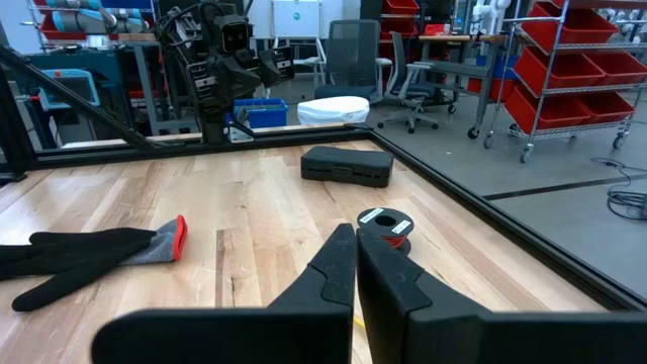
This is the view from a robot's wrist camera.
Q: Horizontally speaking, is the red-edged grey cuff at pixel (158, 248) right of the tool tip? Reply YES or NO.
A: NO
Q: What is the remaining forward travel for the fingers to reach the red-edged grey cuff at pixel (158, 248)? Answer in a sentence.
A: The gripper's remaining advance to be level with the red-edged grey cuff at pixel (158, 248) is 23.0 cm.
